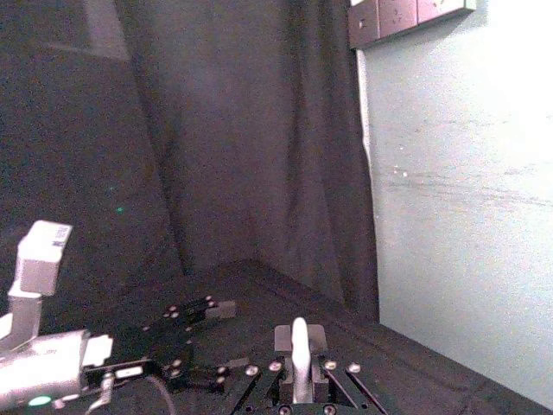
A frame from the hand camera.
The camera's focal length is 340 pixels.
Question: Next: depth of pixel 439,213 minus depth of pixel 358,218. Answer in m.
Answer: -0.117m.

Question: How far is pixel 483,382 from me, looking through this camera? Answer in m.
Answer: 0.387m.

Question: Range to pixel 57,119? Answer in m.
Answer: 0.635m.

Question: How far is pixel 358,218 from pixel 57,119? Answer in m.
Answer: 0.678m.

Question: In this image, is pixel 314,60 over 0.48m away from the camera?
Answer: Yes.

